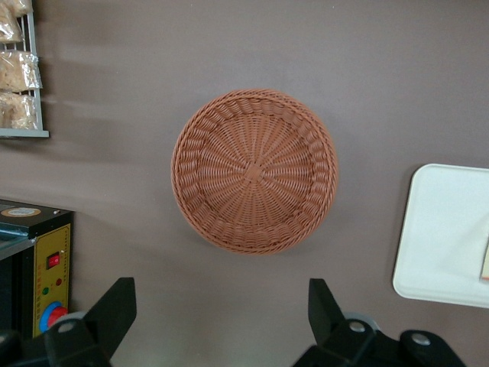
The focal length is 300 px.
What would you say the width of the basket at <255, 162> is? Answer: ~29 cm
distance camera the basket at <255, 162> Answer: ~56 cm
